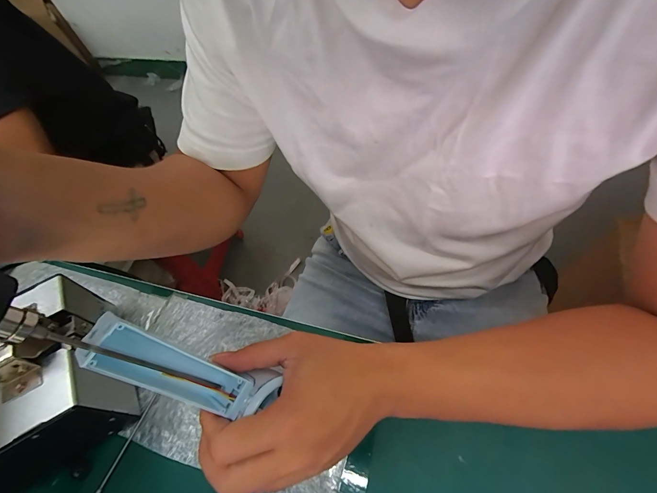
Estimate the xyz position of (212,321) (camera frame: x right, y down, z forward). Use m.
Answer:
(-0.116, 0.075, 0.316)

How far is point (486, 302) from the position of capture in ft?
1.393

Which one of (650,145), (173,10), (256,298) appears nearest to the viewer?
(650,145)

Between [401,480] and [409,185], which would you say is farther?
[409,185]

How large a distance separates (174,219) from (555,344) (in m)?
0.287

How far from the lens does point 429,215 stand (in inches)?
11.74

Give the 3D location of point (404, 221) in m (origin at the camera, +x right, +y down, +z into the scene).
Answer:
(0.082, -0.027, 0.339)

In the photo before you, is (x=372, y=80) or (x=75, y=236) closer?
(x=75, y=236)

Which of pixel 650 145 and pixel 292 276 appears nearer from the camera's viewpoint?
pixel 650 145

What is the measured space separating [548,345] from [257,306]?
0.962 meters

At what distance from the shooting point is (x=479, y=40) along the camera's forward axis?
0.172 meters

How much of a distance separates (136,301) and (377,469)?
0.284 meters

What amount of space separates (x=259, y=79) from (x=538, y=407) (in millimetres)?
314

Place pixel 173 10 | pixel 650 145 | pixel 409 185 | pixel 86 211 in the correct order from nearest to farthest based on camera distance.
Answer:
pixel 86 211 → pixel 650 145 → pixel 409 185 → pixel 173 10

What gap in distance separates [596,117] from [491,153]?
0.058 m

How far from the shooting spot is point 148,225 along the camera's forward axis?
8.14 inches

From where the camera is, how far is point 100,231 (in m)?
0.177

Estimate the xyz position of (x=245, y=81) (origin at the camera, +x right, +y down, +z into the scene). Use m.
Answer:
(-0.066, -0.132, 0.250)

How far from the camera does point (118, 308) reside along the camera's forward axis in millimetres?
330

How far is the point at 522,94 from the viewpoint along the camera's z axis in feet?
0.617

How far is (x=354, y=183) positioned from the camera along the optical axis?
33.4 centimetres

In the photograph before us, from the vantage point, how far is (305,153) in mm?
315

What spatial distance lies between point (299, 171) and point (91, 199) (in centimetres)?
20.2
